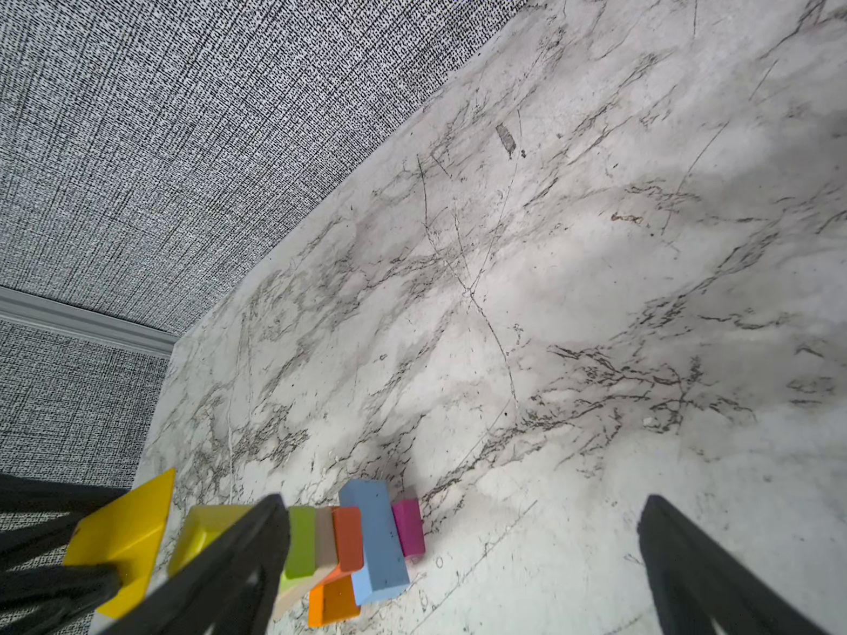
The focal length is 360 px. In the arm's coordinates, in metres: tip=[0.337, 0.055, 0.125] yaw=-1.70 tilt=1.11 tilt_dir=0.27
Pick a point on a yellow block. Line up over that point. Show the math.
Yellow block: pixel (118, 536)
Spot straight below the gripper: (606, 520)
Gap right in the picture ≈ -0.146 m
Gap up in the picture ≈ -0.004 m
Picture right, in the arm's axes = (cos(yaw), sin(yaw)) = (cos(-1.70), sin(-1.70)) = (-0.129, -0.992)
Picture up, in the arm's axes = (-sin(yaw), cos(yaw)) = (0.992, -0.129)
Move = gap right × picture right + gap up × picture up = -0.146 × (-0.129, -0.992) + (-0.004) × (0.992, -0.129) = (0.015, 0.145) m
Goal = tip + move = (0.337, 0.055) + (0.015, 0.145) = (0.352, 0.200) m
Length of the move = √(0.015² + 0.145²) = 0.146 m
Lined up already (within 0.02 m)? 0.146 ≥ 0.02, so no
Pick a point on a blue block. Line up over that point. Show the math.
Blue block: pixel (380, 581)
Spot straight below the gripper: (606, 520)
Gap right in the picture ≈ -0.115 m
Gap up in the picture ≈ -0.026 m
Picture right, in the arm's axes = (cos(yaw), sin(yaw)) = (cos(-1.70), sin(-1.70)) = (-0.129, -0.992)
Picture up, in the arm's axes = (-sin(yaw), cos(yaw)) = (0.992, -0.129)
Move = gap right × picture right + gap up × picture up = -0.115 × (-0.129, -0.992) + (-0.026) × (0.992, -0.129) = (-0.011, 0.117) m
Goal = tip + move = (0.337, 0.055) + (-0.011, 0.117) = (0.326, 0.172) m
Length of the move = √((-0.011)² + 0.117²) = 0.118 m
Lined up already (within 0.02 m)? 0.118 ≥ 0.02, so no
